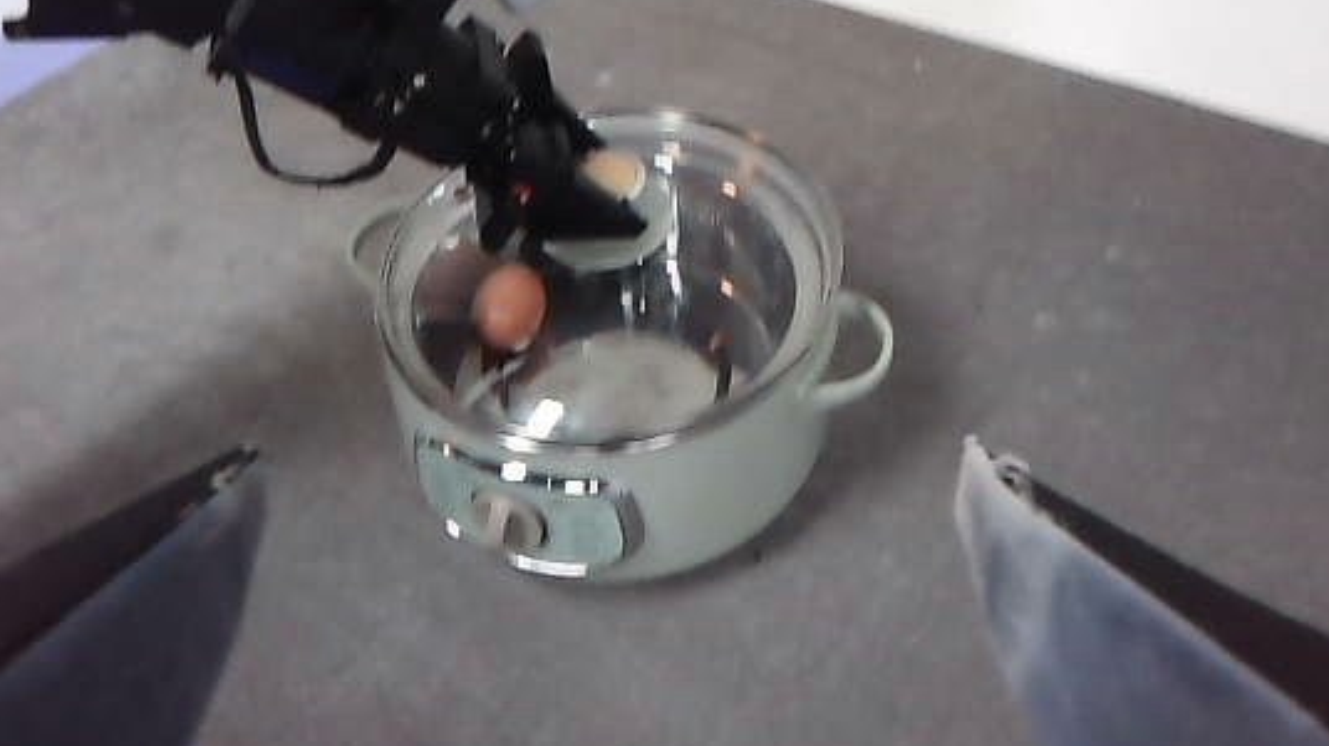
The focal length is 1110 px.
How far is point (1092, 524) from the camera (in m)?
0.11
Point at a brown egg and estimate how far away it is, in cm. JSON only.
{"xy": [512, 301], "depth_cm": 63.8}
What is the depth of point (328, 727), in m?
0.56
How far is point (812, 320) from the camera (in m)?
0.56
